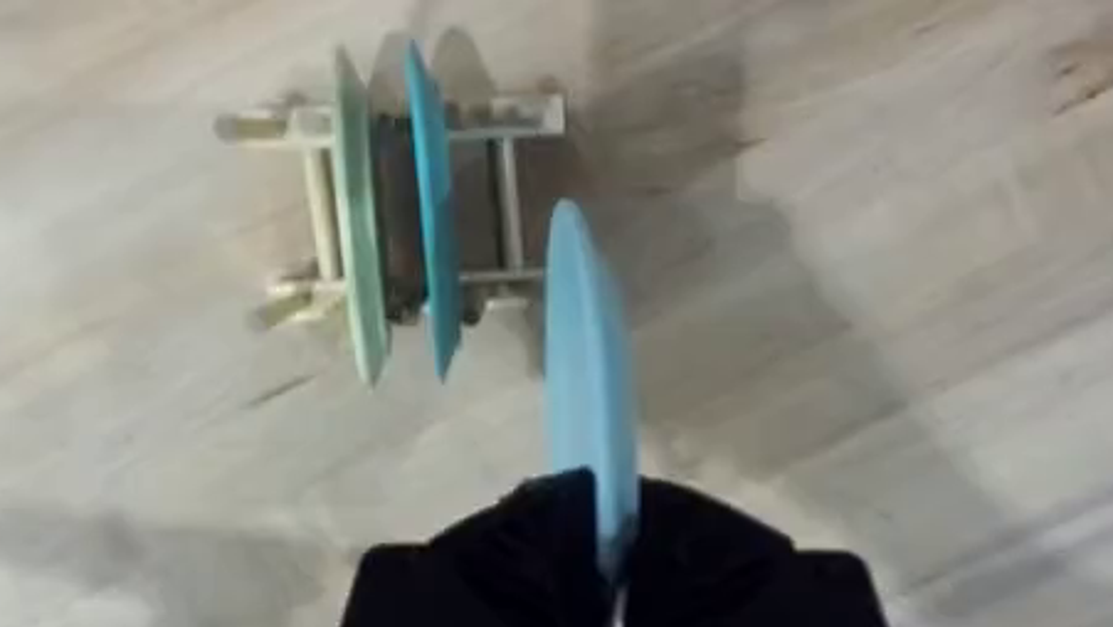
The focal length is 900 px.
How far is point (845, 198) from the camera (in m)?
0.385
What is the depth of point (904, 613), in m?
0.444
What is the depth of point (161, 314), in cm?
38.8
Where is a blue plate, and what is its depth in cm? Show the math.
Location: (430, 134)
Opposite edges: (422, 62), (450, 364)
Size in pixels = √((450 − 422)² + (364 − 62)²) = 303 px
True size ≈ 9.5 cm
Depth = focal length × true size / size in pixels = 900 × 9.5 / 303 = 28.2 cm
